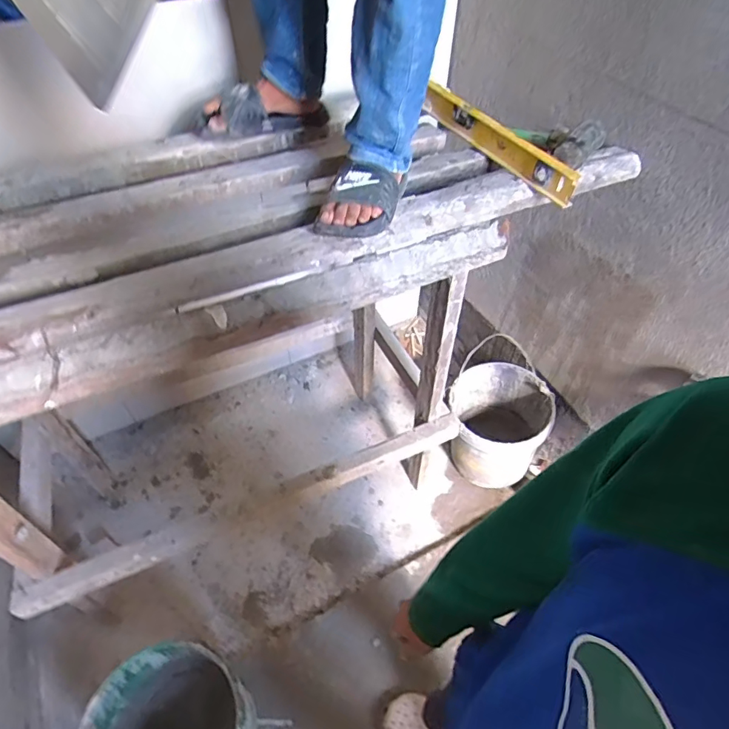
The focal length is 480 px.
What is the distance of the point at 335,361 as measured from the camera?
1.986 meters

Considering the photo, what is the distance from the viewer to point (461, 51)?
1.227 meters

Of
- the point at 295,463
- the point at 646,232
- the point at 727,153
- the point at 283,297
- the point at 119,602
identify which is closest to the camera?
the point at 283,297

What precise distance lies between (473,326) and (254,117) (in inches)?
43.14

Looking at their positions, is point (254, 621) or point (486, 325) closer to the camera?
point (254, 621)

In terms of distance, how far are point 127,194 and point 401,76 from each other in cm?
50.8

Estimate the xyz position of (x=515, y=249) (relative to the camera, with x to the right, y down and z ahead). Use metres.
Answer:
(0.443, -0.336, 1.400)

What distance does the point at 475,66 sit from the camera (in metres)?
1.242

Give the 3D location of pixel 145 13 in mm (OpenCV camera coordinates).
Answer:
(-144, -231, 316)

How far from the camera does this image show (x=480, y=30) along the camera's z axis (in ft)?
3.812

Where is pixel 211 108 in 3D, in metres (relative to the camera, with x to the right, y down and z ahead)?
(-0.297, -0.499, 0.931)

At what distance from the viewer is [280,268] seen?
2.438 feet

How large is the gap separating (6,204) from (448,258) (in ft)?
2.594

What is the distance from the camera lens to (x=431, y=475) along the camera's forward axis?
1.676 metres

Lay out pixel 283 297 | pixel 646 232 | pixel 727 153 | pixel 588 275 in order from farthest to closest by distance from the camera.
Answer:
pixel 588 275 → pixel 646 232 → pixel 727 153 → pixel 283 297

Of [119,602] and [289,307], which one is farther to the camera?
[119,602]

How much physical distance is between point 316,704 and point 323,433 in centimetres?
82.7

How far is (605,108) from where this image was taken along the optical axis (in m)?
1.020

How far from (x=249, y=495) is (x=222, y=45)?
4.136ft

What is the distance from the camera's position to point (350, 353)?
199.3 cm

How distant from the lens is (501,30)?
1.127 metres

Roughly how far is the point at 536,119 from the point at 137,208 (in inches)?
41.57
